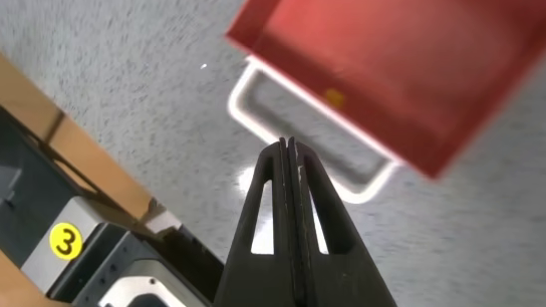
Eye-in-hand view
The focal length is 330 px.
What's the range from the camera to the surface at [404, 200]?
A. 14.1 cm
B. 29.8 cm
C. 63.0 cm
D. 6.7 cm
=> B
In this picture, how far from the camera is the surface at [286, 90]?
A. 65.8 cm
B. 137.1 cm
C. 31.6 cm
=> C
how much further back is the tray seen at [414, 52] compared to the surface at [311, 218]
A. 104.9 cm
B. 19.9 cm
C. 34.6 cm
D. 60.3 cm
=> B
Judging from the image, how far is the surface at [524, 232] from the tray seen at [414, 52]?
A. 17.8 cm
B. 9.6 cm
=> A
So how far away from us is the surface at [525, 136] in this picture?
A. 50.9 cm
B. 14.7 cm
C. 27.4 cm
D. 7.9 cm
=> C
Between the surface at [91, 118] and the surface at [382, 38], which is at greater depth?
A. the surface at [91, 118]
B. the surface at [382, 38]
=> A
